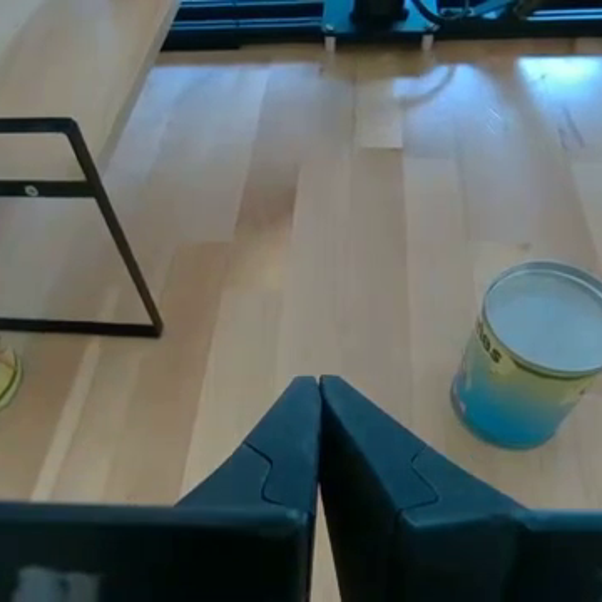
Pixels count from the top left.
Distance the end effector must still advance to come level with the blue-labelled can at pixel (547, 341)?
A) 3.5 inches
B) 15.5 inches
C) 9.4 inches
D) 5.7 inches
D)

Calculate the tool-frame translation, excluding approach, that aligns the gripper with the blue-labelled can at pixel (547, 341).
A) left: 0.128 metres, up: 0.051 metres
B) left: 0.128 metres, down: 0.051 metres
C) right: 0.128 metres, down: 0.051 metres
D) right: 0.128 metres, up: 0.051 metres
C)

